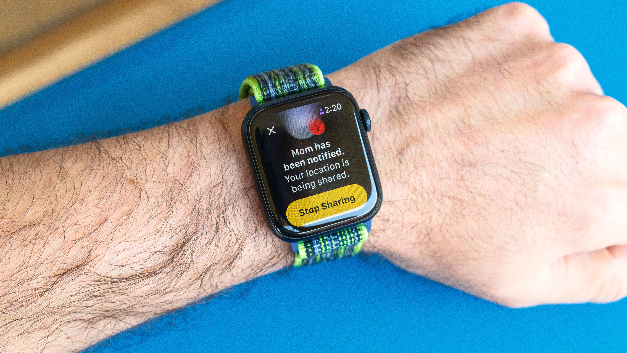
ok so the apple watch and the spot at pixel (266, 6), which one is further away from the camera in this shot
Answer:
spot at pixel (266, 6)
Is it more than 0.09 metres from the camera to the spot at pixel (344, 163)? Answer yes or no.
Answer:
Yes.
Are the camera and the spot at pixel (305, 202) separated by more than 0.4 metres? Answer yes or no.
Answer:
No.
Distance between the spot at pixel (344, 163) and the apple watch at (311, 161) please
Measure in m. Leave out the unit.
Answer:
0.010
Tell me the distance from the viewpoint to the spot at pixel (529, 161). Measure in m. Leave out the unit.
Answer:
0.192
